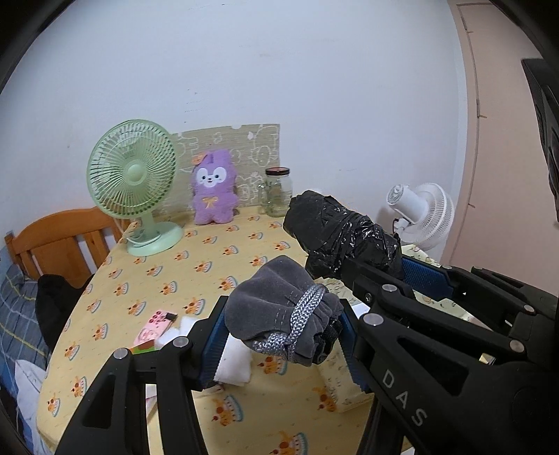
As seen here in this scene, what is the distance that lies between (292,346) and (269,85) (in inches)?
28.50

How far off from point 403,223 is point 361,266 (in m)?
0.760

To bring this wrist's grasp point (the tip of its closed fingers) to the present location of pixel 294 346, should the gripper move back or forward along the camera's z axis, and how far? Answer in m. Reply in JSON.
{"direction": "back", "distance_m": 0.043}

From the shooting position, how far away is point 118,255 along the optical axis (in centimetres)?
46.4

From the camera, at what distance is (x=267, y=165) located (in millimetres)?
687

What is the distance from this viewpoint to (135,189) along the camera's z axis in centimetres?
36.1

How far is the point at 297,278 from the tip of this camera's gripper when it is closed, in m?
0.025

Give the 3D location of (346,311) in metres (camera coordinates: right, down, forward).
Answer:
(0.031, 0.032, 0.097)

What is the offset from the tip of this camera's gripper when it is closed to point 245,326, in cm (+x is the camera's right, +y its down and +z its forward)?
(-1.7, 0.4, -3.3)

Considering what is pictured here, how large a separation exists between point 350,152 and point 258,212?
0.409 m

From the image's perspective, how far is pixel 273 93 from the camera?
568 mm

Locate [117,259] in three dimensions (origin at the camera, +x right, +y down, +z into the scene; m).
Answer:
(-0.431, 0.039, 0.446)

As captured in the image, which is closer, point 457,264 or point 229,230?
point 229,230

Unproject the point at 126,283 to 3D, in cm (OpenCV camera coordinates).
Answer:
(-33.2, 8.2, 36.9)

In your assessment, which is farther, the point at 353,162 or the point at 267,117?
the point at 353,162

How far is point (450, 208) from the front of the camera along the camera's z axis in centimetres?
60.2

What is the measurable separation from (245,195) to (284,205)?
16.2 cm

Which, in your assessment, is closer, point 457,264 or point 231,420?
point 231,420

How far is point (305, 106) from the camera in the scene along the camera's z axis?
610 millimetres

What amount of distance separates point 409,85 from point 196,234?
3.345 ft

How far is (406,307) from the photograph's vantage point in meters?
0.068

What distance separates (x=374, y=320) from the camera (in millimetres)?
64

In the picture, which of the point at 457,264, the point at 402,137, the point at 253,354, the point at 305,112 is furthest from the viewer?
the point at 457,264

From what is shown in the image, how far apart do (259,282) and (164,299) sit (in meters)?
0.314

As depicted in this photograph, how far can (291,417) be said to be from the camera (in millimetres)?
179

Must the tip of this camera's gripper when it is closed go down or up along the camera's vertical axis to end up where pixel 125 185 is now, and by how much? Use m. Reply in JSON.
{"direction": "up", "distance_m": 0.155}

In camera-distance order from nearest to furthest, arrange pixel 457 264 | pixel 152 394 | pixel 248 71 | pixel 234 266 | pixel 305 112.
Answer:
pixel 152 394, pixel 234 266, pixel 248 71, pixel 305 112, pixel 457 264
